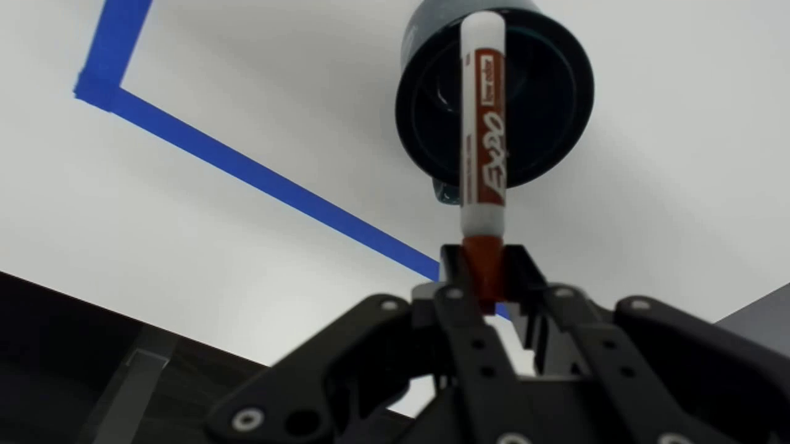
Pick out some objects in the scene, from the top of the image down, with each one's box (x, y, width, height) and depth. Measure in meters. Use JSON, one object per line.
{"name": "blue tape", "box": [74, 0, 365, 281], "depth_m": 0.295}
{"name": "dark teal mug", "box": [396, 0, 198, 204], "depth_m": 0.254}

